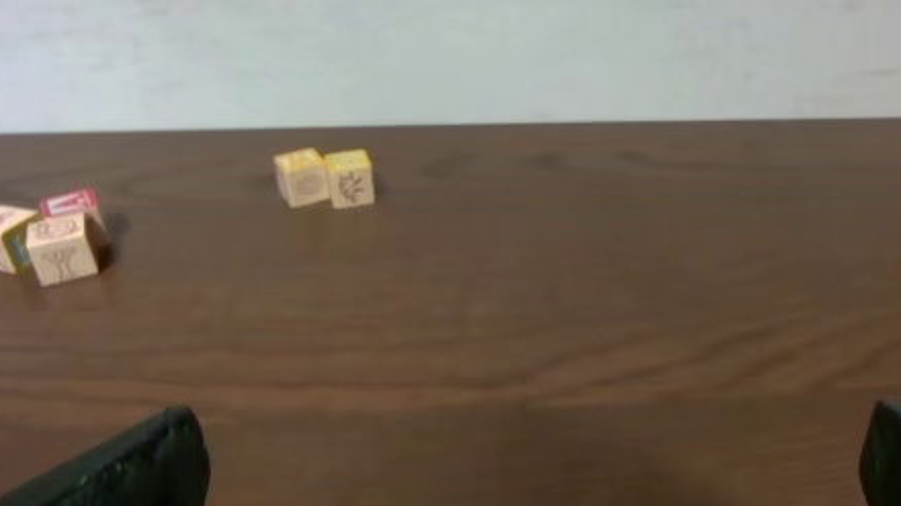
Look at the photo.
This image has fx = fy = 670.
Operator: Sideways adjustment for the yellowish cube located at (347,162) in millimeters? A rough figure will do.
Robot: 123 to the left
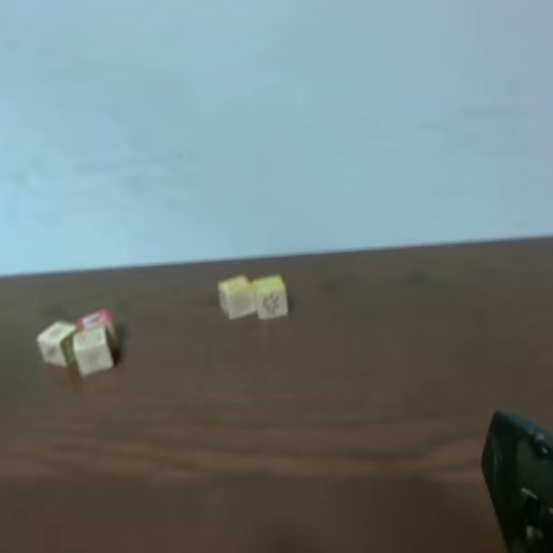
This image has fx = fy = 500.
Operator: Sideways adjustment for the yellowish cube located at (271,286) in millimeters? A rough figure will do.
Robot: 40 to the right
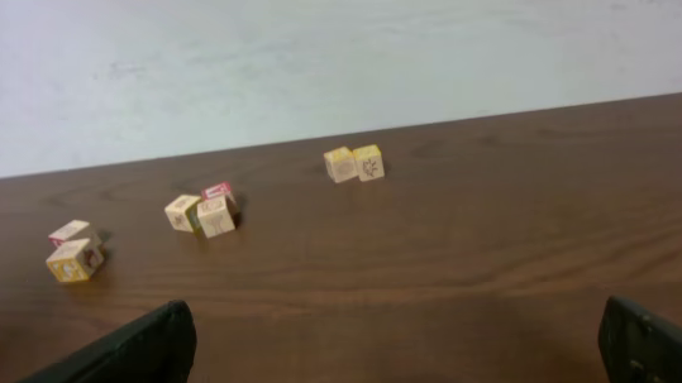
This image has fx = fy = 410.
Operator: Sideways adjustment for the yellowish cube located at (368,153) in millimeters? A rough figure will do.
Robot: 25 to the left
